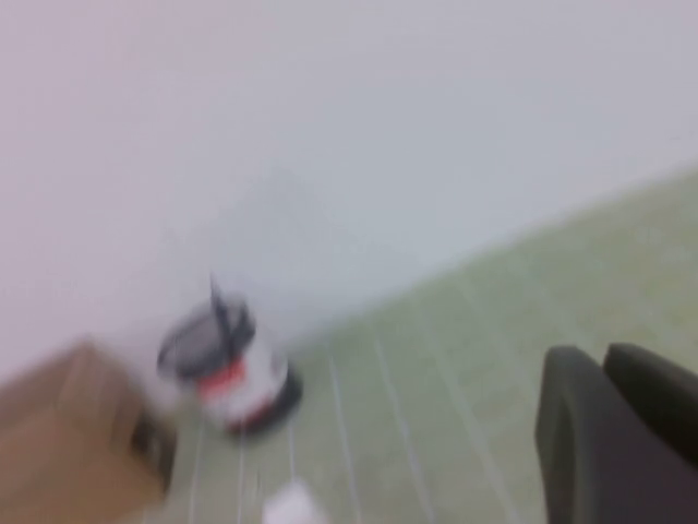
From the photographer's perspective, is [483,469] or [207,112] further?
[207,112]

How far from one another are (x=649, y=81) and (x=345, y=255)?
0.977ft

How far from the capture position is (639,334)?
0.446 meters

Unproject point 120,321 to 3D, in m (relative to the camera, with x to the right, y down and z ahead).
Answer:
(-0.216, 0.051, 0.650)

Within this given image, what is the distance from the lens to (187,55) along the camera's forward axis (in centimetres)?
52.8

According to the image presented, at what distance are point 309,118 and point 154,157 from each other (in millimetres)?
138

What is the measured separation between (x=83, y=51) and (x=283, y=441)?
35.1 cm

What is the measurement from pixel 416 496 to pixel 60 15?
1.448 ft

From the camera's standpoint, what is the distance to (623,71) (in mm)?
543

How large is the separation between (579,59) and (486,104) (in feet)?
0.261

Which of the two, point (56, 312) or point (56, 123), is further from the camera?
point (56, 312)

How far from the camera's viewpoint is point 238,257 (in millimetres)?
620

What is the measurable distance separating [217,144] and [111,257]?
153mm

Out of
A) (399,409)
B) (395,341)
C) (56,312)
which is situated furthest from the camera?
(56,312)

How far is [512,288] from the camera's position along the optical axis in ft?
1.814

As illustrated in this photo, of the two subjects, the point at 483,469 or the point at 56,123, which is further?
the point at 56,123

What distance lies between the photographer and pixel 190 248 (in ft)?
2.015

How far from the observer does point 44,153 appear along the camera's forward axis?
56.5 centimetres

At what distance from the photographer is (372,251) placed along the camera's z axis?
0.619 meters

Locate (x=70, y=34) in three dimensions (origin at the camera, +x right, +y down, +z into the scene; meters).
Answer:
(-0.211, -0.184, 0.519)

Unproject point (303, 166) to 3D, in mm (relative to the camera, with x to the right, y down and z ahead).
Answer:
(-32, -90, 576)

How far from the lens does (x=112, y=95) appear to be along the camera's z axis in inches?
21.34

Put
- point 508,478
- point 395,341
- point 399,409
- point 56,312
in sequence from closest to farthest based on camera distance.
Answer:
point 508,478 → point 399,409 → point 395,341 → point 56,312
